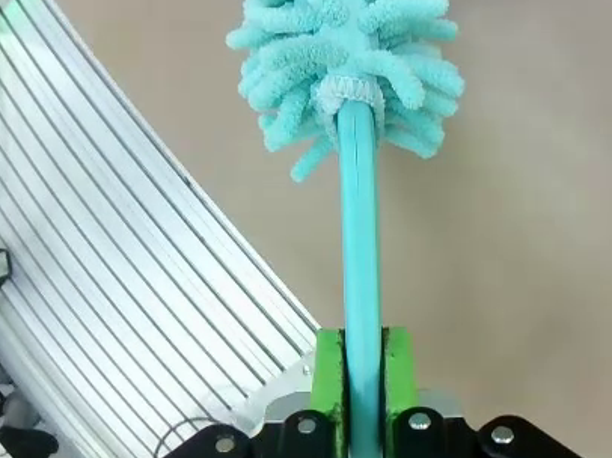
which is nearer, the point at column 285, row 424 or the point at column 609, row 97 The point at column 285, row 424.
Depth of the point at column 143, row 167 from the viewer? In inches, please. Around 22.5 inches.
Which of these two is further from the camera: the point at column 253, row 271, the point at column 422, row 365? The point at column 253, row 271.
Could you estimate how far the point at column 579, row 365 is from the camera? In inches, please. Around 14.0 inches.
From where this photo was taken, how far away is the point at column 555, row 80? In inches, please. Around 12.6 inches.
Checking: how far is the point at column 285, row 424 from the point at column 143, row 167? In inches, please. Around 20.0 inches.
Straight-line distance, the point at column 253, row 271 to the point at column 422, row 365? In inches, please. Around 9.0 inches.
